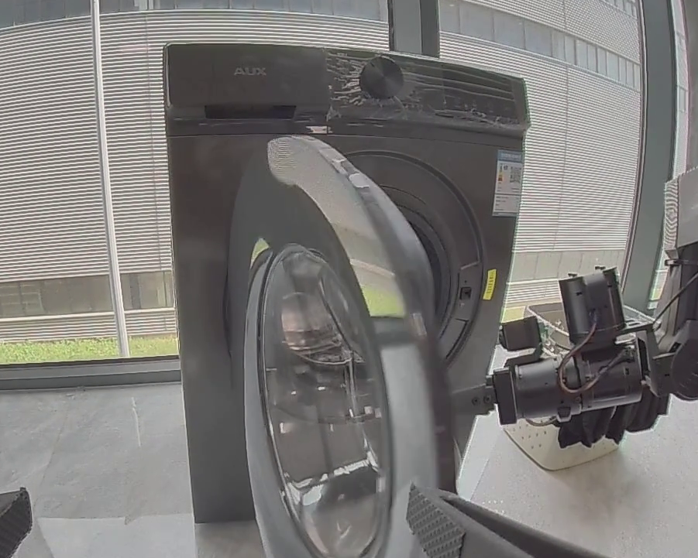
Prompt: how much deeper in the frame is the spot at pixel x=108, y=352 than the spot at pixel x=261, y=136
Response: about 0.620 m

Prompt: which one closer to camera, the spot at pixel x=250, y=90 or the spot at pixel x=60, y=213?
Response: the spot at pixel x=250, y=90

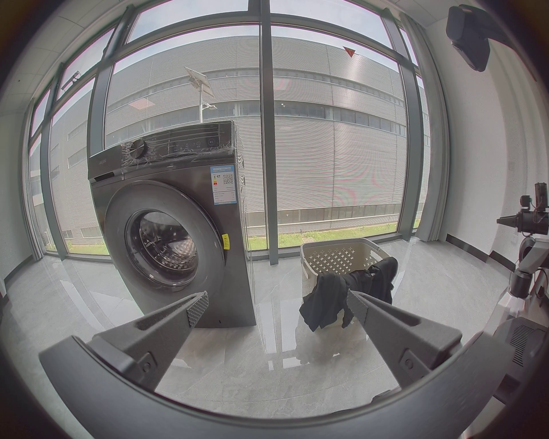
Prompt: how much deeper in the frame is the spot at pixel x=349, y=214 than the spot at pixel x=271, y=254
Response: about 0.180 m

Prompt: which one closer to camera, the spot at pixel x=238, y=310 or the spot at pixel x=339, y=170?
Response: the spot at pixel x=238, y=310

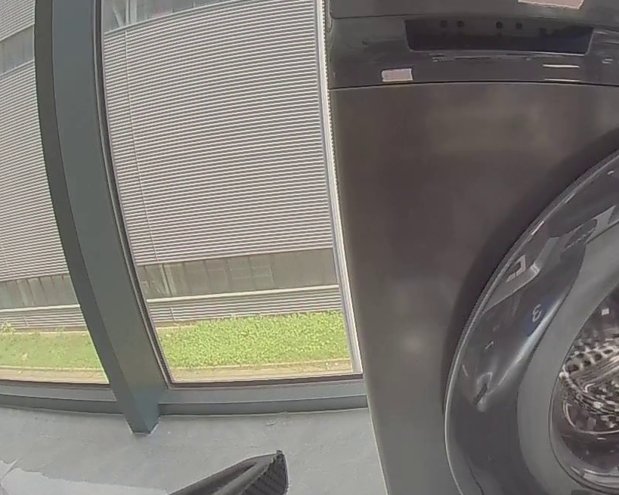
Prompt: how much deeper in the frame is the spot at pixel x=242, y=78 than the spot at pixel x=409, y=313
Response: about 0.646 m

Prompt: which one closer to camera, the spot at pixel x=137, y=13 or the spot at pixel x=598, y=267?
Response: the spot at pixel x=598, y=267

